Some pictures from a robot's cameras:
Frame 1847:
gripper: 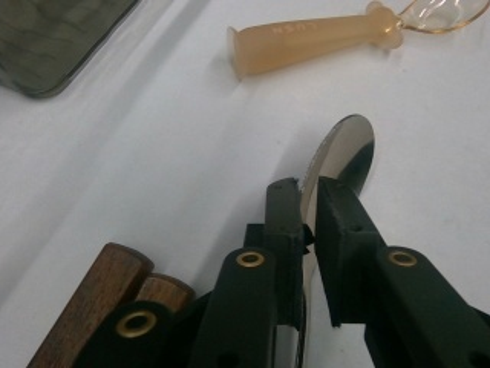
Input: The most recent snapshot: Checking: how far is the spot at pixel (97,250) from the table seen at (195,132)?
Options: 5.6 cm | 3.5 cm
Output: 5.6 cm
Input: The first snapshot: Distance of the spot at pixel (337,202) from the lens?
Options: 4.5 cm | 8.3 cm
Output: 8.3 cm
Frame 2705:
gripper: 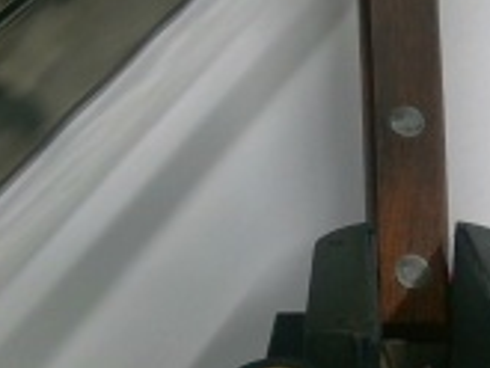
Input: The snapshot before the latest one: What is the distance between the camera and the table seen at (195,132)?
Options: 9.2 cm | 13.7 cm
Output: 13.7 cm
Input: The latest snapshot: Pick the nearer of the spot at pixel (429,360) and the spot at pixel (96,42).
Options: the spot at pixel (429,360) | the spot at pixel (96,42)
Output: the spot at pixel (429,360)
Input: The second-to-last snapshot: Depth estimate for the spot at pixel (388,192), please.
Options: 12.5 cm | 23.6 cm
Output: 12.5 cm
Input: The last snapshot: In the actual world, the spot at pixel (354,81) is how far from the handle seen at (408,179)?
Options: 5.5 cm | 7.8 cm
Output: 5.5 cm
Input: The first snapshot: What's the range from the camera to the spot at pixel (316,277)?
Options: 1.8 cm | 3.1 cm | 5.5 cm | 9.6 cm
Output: 9.6 cm
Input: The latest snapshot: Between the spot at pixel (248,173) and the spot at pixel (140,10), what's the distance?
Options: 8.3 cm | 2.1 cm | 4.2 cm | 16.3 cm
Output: 4.2 cm
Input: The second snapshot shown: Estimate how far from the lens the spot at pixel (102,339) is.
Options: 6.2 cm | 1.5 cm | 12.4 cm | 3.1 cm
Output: 12.4 cm
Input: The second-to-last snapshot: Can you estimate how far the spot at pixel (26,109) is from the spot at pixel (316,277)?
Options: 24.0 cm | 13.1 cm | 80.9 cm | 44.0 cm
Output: 13.1 cm
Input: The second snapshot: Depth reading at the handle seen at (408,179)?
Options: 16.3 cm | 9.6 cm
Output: 9.6 cm
